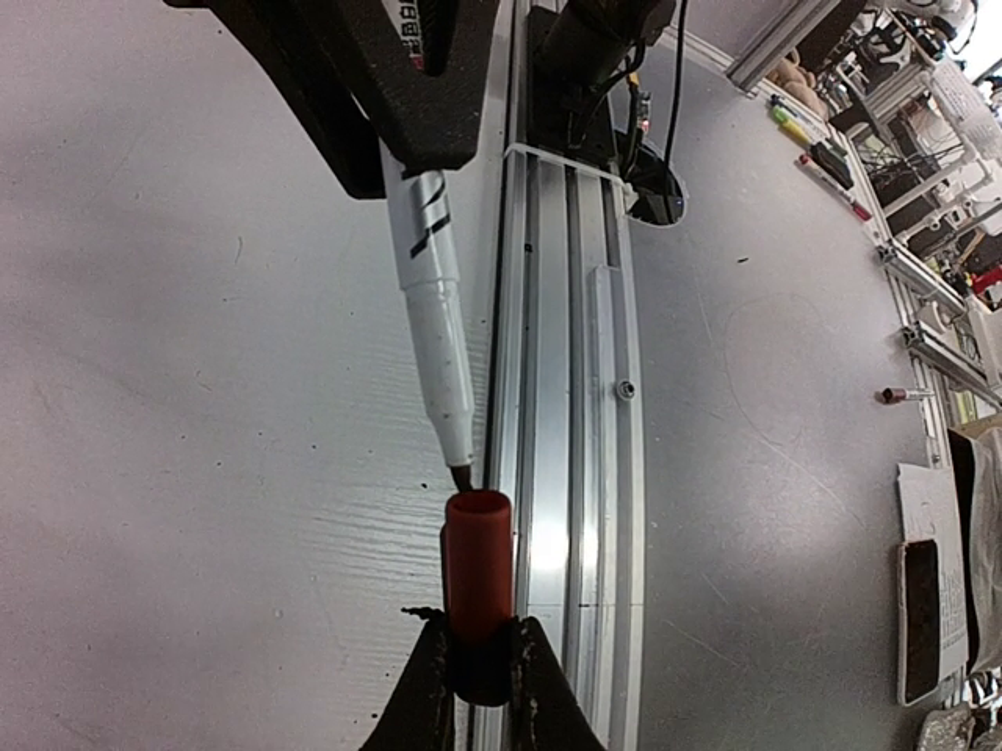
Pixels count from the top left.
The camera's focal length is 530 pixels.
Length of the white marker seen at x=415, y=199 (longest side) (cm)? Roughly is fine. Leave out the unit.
5

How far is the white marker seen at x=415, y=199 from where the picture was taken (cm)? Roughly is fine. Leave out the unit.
8

